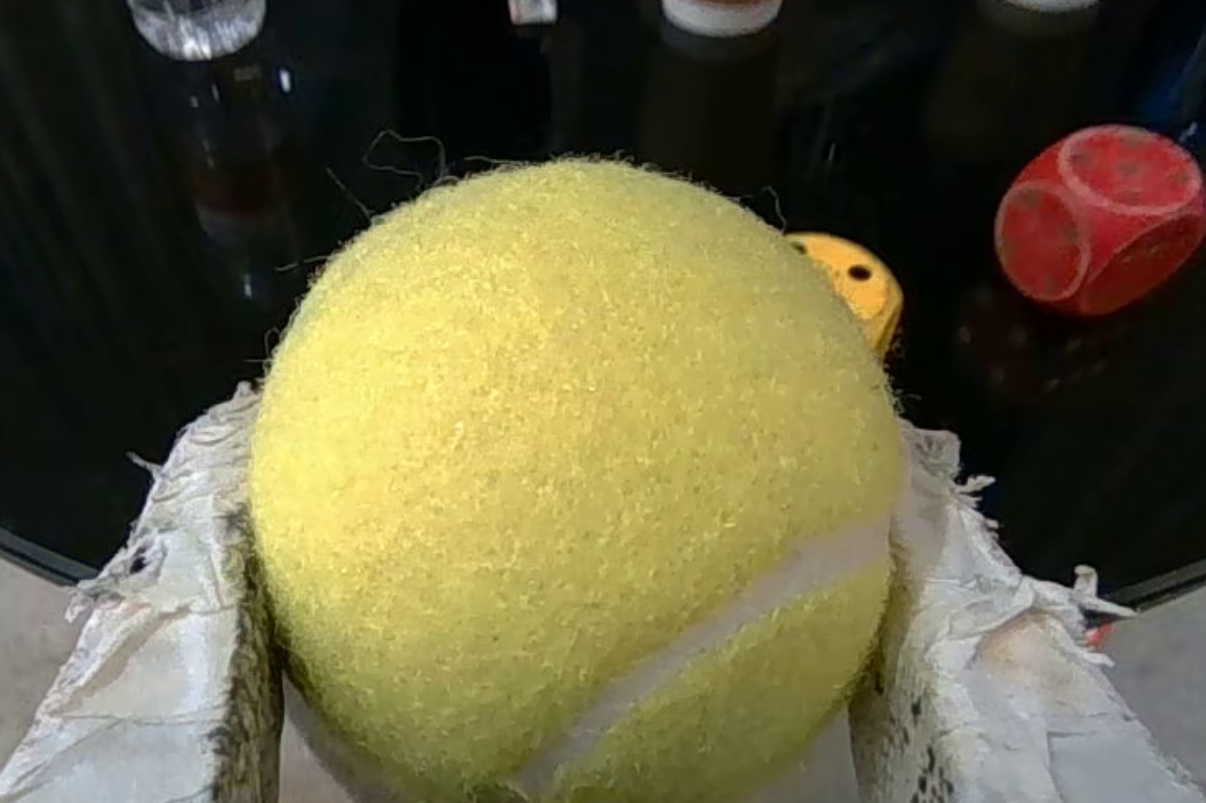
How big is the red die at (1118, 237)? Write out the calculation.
Physical span ≈ 6.6 cm
Endpoints: (1036, 156), (1164, 283)
Apparent span = √((1164 - 1036)² + (283 - 156)²) = 180 px
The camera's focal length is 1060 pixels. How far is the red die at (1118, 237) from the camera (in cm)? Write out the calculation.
Distance from the camera = focal length × physical span / apparent span = 1060 × 6.6 / 180 = 38.9 cm
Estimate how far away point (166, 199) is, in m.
0.459
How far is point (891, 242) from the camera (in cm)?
42.1
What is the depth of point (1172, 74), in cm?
46.9
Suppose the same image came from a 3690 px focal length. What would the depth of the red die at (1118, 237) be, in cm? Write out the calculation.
Distance from the camera = focal length × physical span / apparent span = 3690 × 6.6 / 180 = 135.3 cm
